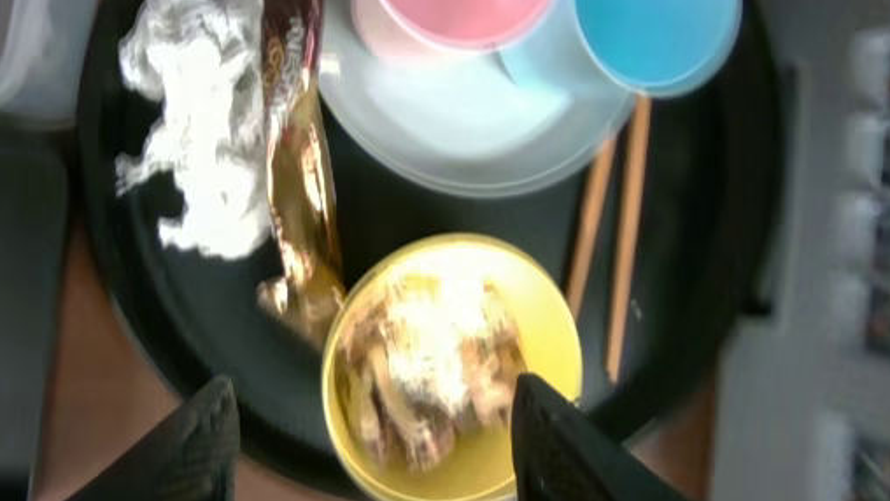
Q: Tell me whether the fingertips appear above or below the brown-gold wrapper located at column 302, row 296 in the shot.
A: Below
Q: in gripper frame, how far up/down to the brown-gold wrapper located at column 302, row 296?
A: Down by 7.8 cm
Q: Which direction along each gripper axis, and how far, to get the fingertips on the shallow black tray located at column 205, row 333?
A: Left by 8.3 cm, down by 10.1 cm, forward by 14.4 cm
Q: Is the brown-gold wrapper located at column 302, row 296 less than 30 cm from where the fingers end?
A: Yes
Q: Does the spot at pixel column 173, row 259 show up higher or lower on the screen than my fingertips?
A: Higher
